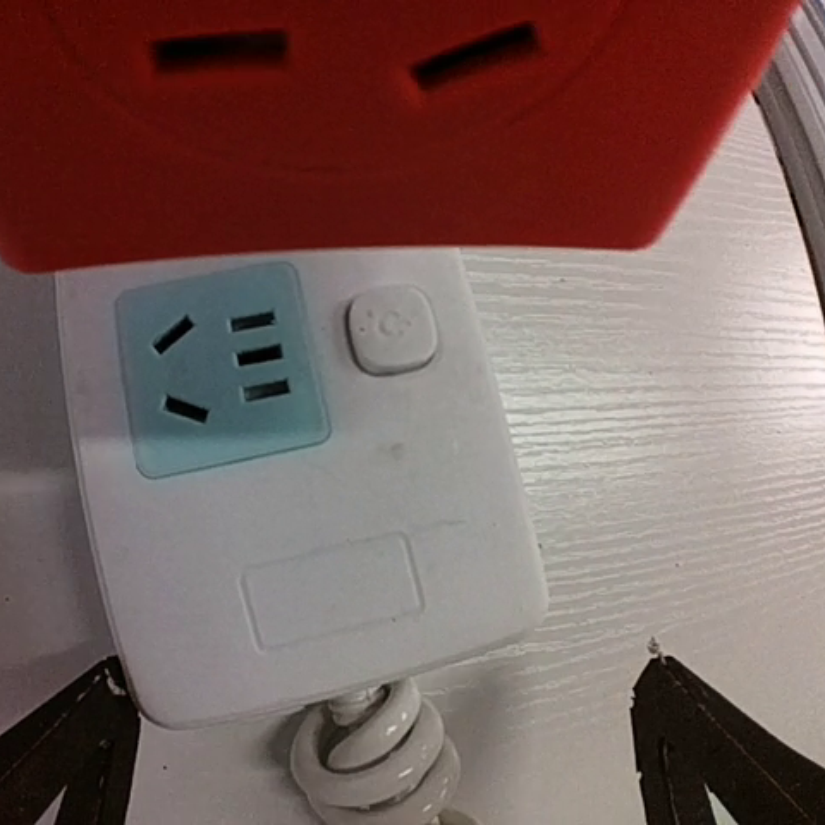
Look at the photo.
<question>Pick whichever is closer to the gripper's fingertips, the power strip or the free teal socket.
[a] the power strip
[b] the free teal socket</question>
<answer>[a] the power strip</answer>
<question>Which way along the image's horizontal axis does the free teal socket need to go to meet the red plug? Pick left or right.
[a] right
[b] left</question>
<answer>[a] right</answer>
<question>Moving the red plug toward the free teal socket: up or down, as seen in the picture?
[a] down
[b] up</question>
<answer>[a] down</answer>
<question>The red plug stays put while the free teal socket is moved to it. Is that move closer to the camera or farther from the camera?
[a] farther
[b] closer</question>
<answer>[b] closer</answer>
